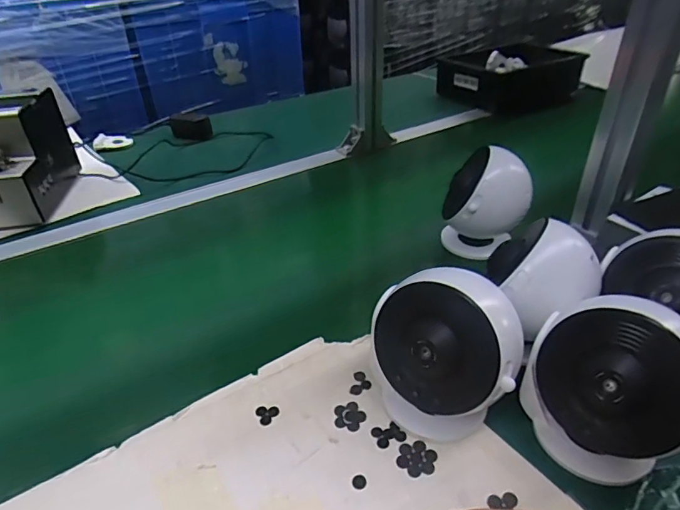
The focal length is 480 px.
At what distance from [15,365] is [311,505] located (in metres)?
1.093

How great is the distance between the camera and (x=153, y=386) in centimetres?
126.7

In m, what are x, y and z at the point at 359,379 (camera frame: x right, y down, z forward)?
(0.018, 0.111, 0.426)

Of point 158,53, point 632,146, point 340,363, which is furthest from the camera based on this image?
point 158,53

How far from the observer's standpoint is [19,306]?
3.556 feet

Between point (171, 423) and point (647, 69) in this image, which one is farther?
point (647, 69)

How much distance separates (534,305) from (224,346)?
3.552ft

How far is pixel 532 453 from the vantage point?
1.206 feet

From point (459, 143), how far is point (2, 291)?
1.083 metres

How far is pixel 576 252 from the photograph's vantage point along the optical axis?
393mm

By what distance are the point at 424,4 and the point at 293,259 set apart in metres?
0.884

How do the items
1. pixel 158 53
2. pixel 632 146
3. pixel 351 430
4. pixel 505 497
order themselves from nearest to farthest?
pixel 505 497 → pixel 351 430 → pixel 632 146 → pixel 158 53

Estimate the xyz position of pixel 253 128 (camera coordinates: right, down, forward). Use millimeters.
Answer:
(-218, -319, 1204)

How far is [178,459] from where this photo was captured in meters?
0.364

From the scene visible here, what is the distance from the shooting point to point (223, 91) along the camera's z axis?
3.899ft

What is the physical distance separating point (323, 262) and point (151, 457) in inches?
37.75

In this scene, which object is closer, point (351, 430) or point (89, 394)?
point (351, 430)

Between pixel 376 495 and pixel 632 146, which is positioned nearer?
pixel 376 495

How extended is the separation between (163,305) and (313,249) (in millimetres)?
421

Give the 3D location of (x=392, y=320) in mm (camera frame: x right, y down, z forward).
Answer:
(40, 50, 364)

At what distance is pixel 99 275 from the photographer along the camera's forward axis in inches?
45.64

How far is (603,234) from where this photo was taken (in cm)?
52.4

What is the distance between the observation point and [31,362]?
114.4 cm
